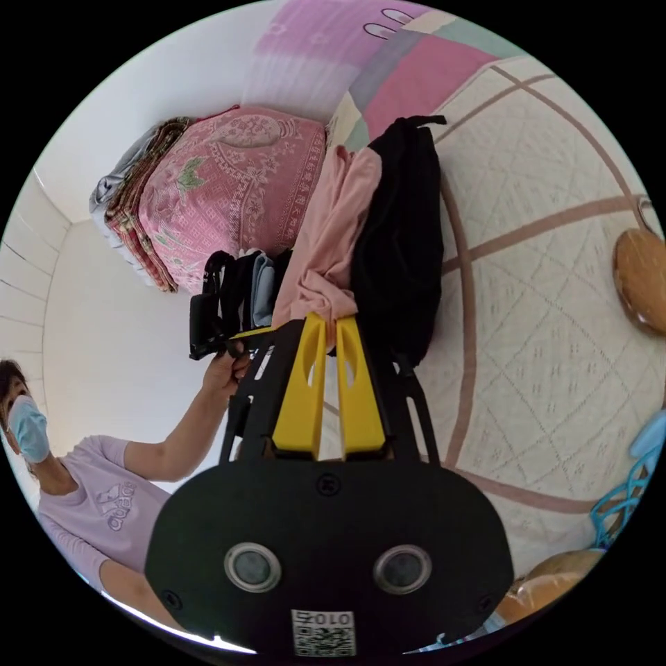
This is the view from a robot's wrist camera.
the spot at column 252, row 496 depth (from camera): 41 mm.
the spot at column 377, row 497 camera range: 42 mm.
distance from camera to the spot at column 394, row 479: 46 mm.
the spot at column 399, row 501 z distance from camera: 40 mm.
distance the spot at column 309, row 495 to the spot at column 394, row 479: 24 mm.
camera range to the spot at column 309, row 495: 42 mm.
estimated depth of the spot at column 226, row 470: 45 mm.
